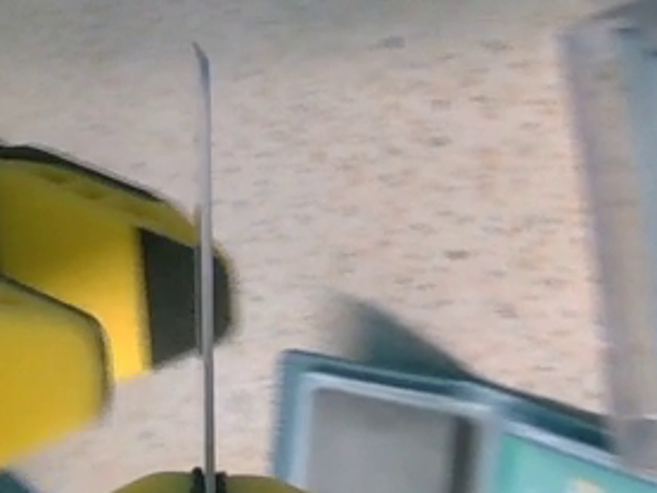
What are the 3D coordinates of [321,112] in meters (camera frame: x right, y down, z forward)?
(-0.003, -0.049, 0.340)

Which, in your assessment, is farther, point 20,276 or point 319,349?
point 319,349

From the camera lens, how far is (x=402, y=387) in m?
0.31

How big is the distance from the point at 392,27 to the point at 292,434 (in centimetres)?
15.0

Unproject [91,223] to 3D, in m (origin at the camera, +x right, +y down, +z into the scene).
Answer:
(-0.047, -0.004, 0.179)

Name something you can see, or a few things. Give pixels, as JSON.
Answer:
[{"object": "white card", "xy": [205, 240]}]

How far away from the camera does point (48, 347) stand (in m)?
0.13

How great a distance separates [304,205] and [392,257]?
0.04 meters

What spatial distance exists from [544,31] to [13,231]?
16.8 centimetres

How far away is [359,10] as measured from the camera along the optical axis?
1.067 ft

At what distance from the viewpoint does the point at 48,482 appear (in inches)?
19.62

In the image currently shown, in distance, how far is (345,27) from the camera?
0.33m

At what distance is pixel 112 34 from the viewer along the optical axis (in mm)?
430

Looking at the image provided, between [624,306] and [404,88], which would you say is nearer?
[624,306]

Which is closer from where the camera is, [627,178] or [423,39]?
[627,178]

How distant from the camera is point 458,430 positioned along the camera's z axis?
298mm

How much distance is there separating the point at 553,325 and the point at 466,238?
0.04m

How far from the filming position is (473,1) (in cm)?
29.3
